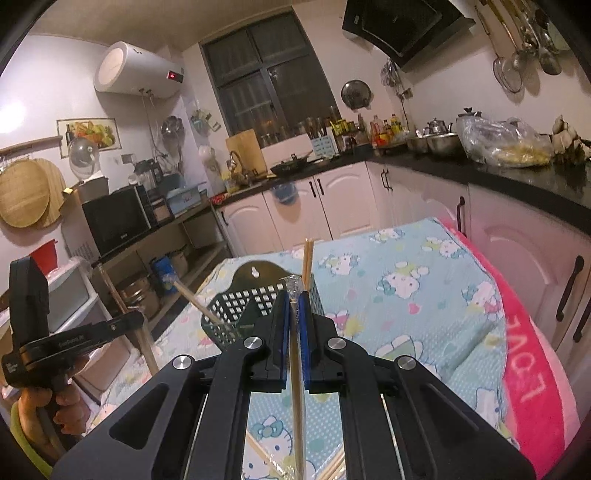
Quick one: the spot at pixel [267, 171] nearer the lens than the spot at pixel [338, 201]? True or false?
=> False.
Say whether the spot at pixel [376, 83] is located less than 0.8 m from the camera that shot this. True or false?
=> False.
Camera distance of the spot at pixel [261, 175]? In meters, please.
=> 2.15 m.
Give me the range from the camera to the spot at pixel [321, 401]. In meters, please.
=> 0.24 m.
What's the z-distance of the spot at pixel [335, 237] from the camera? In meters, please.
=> 1.80 m.
